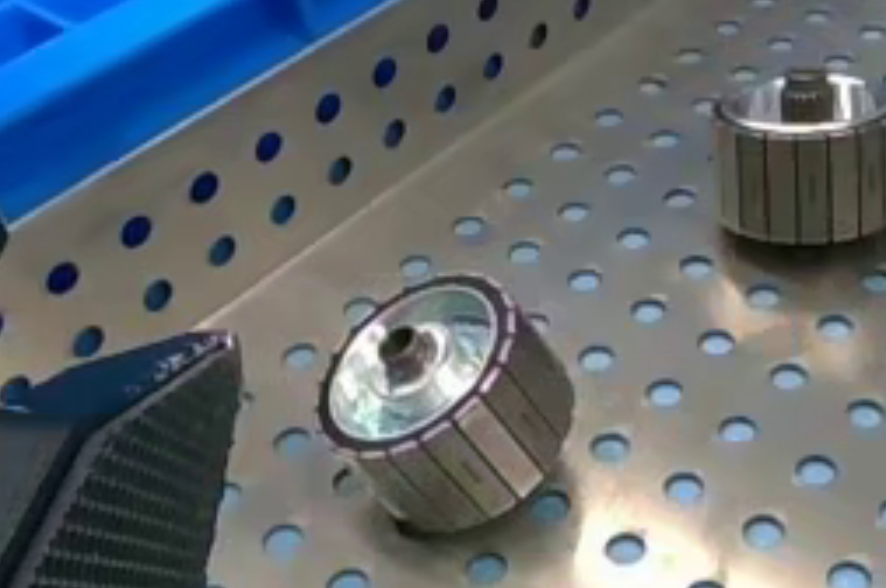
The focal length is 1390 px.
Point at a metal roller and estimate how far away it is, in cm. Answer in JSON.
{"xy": [446, 400], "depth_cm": 21.9}
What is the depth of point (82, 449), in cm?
7.6
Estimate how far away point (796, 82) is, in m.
0.278
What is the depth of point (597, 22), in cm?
34.8
